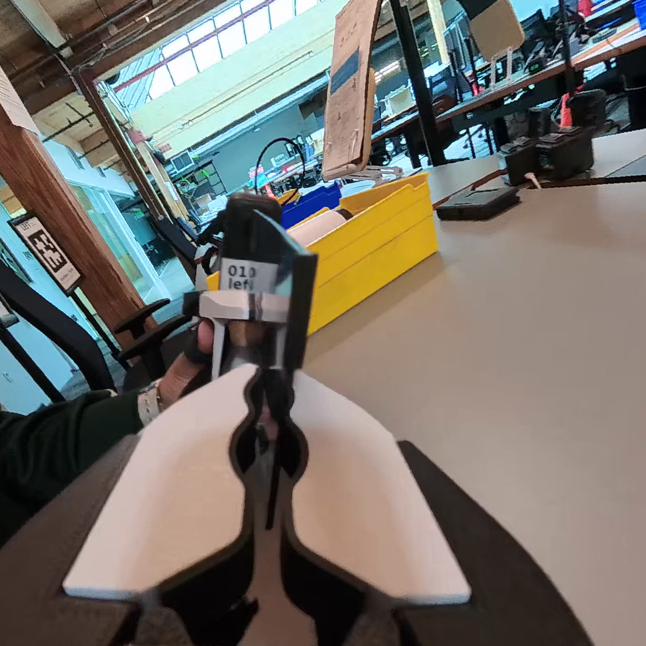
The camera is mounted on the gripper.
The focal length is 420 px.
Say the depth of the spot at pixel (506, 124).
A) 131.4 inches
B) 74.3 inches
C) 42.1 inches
A)
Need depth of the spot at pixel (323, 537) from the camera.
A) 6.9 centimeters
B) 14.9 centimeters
A)
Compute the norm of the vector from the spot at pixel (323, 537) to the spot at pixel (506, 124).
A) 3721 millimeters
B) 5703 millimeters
A)
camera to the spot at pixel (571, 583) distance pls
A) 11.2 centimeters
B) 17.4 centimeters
B)
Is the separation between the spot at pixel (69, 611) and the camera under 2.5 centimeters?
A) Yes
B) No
B)
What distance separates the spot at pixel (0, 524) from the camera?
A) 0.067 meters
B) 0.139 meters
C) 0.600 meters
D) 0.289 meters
D)
